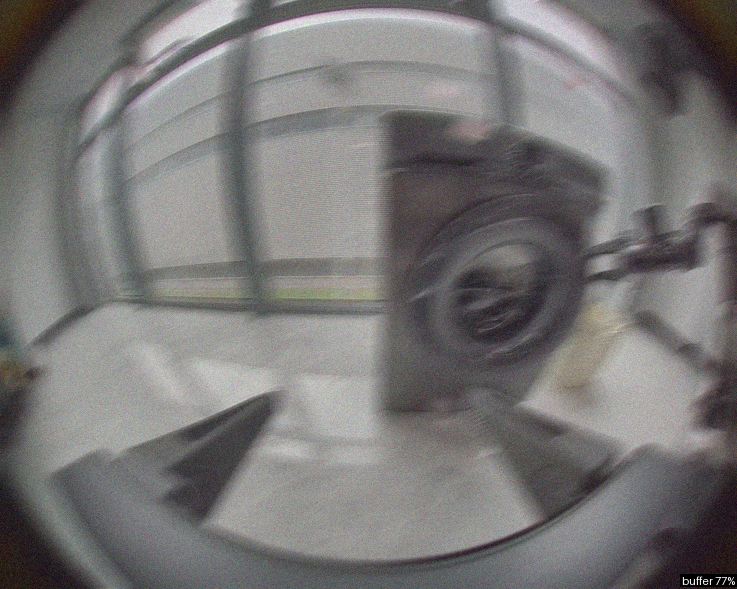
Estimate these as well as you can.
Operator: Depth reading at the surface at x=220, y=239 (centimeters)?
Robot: ~111.6 centimetres.
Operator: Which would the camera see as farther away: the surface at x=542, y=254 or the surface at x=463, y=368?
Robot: The surface at x=463, y=368.
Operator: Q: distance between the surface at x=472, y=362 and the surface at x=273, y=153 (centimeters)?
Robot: ~134.8 centimetres.
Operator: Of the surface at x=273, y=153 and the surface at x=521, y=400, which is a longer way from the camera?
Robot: The surface at x=273, y=153.
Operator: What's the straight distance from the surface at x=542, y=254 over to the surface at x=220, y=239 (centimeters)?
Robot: ~159.5 centimetres.
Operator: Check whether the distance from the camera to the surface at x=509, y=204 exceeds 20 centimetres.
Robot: Yes.
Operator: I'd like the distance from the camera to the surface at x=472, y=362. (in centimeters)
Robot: ~50.0 centimetres.
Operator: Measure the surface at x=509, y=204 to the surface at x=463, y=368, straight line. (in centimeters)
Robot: ~42.8 centimetres.
